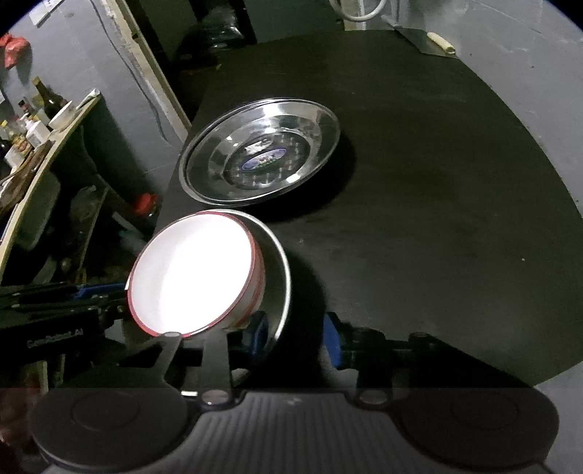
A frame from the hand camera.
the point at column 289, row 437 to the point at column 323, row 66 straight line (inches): 18.8
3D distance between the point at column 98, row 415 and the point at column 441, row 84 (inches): 18.4
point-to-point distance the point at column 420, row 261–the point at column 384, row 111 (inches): 8.0
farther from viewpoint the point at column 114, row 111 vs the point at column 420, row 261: point at column 114, row 111
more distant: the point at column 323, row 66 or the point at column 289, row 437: point at column 323, row 66
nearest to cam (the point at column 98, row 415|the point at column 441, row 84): point at column 98, row 415
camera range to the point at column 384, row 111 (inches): 11.2
